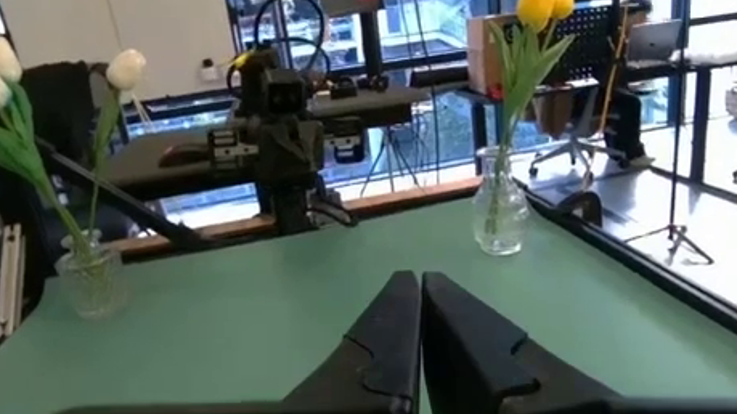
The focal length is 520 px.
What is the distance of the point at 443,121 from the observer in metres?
3.248

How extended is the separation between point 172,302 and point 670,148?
12.359ft

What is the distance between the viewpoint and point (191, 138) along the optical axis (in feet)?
4.505

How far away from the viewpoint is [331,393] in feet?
0.196

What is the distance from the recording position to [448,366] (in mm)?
81

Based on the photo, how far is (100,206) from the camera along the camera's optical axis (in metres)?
0.748

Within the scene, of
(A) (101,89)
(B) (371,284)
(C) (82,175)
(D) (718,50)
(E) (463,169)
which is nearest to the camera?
(B) (371,284)

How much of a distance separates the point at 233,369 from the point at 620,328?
14.65 inches

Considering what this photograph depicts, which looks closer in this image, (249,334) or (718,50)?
(249,334)

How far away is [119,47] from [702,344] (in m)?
3.211

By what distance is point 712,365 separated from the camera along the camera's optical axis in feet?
1.386

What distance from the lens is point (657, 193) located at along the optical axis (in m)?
3.023

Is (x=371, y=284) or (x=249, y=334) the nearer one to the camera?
(x=249, y=334)

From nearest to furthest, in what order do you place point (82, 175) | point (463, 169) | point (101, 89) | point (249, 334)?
1. point (249, 334)
2. point (82, 175)
3. point (101, 89)
4. point (463, 169)

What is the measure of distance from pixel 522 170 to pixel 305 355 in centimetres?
338.5

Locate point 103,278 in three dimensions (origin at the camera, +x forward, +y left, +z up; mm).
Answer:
(652, 328, -88)

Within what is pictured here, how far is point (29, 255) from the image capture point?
72.2 cm

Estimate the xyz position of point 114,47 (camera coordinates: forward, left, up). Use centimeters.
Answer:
(296.6, 143.2, 90.3)

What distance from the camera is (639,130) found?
3.385m

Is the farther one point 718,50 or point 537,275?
point 718,50

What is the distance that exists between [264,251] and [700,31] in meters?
4.193

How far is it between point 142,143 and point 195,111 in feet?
6.024

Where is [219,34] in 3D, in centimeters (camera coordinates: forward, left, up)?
(308.3, 87.6, 101.5)
